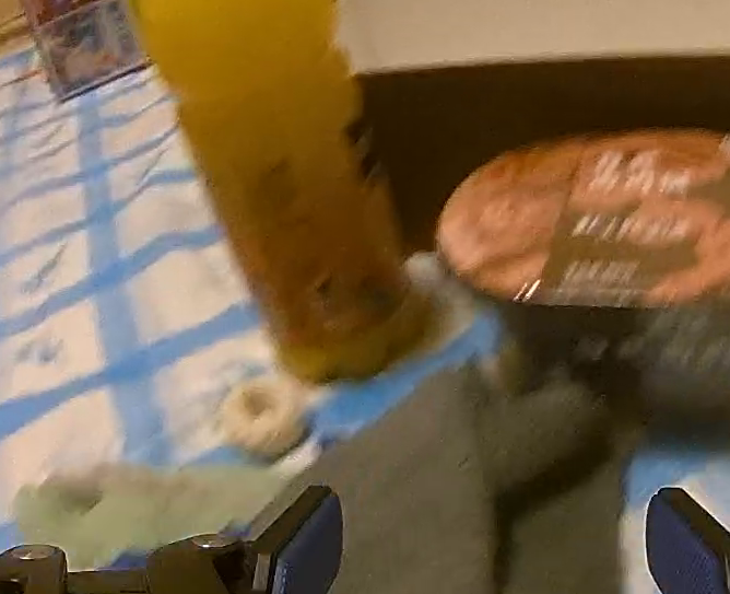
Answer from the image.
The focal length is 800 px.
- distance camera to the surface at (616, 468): 12 inches
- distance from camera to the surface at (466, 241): 13 inches
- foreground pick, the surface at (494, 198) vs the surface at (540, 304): the surface at (540, 304)
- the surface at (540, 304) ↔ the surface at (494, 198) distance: 3 inches
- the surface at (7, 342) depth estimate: 21 inches
